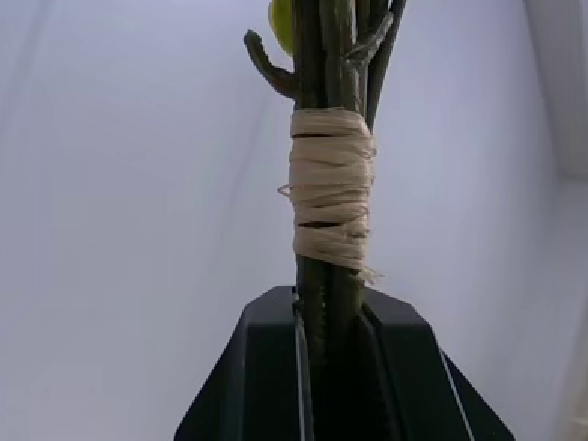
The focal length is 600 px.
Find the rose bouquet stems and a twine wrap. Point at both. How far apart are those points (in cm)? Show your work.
Rose bouquet stems: pixel (328, 358), depth: about 8.5 cm
Twine wrap: pixel (331, 185), depth: about 8.7 cm
Difference in the image plane: about 2.5 cm
Depth difference = 8.7 - 8.5 = 0.2 cm
Distance = sqrt(difference in the image plane^2 + depth difference^2) = sqrt(2.5^2 + 0.2^2) = 2.5 cm
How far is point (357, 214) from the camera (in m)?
0.087
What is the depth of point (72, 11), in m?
0.562
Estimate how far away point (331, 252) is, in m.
0.086
